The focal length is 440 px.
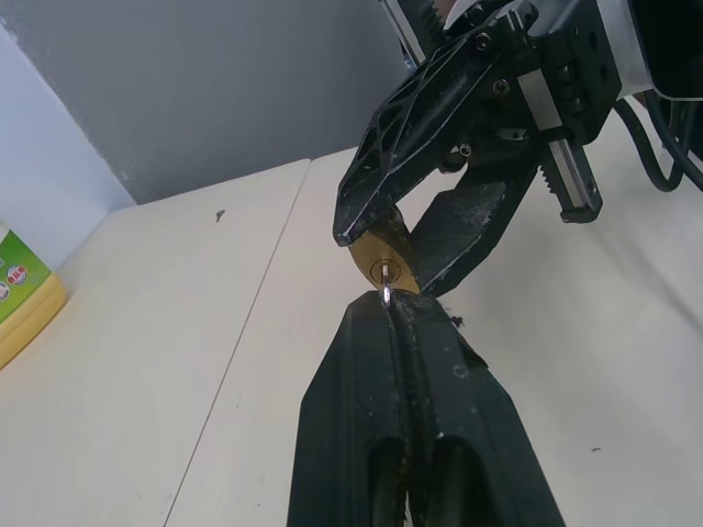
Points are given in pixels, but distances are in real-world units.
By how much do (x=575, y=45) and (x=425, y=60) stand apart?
4.2cm

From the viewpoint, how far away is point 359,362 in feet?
0.219

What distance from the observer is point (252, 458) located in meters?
0.264

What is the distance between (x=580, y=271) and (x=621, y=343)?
0.191 feet

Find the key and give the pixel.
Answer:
(387, 294)

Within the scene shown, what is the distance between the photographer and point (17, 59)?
0.614m

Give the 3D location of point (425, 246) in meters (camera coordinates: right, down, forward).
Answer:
(0.022, -0.006, 0.129)

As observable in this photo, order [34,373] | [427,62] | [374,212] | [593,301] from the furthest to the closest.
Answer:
1. [34,373]
2. [593,301]
3. [427,62]
4. [374,212]

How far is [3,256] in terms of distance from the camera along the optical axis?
464 millimetres

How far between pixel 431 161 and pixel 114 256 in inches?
22.66

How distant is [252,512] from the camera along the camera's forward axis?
238 mm

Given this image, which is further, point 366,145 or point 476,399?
point 366,145

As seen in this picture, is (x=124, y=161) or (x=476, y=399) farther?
(x=124, y=161)

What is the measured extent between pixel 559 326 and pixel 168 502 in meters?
0.259

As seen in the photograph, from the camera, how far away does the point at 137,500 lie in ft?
0.883

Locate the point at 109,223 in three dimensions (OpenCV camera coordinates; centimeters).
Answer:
(-39.1, -6.8, 69.2)

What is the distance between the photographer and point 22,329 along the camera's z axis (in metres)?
0.471

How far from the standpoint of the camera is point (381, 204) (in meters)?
0.103
